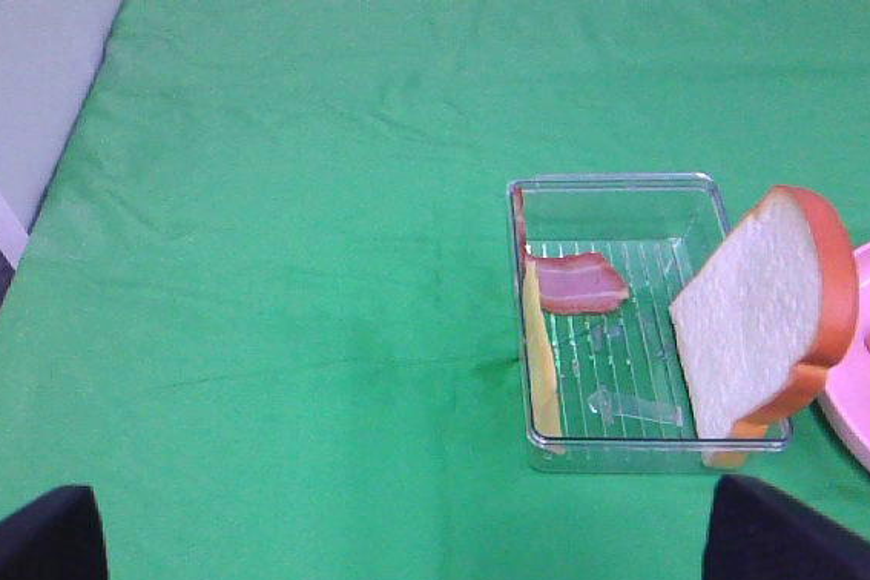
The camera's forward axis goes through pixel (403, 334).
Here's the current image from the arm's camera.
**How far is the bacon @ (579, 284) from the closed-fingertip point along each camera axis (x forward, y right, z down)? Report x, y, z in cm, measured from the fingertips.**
(37.5, 11.5, -6.4)

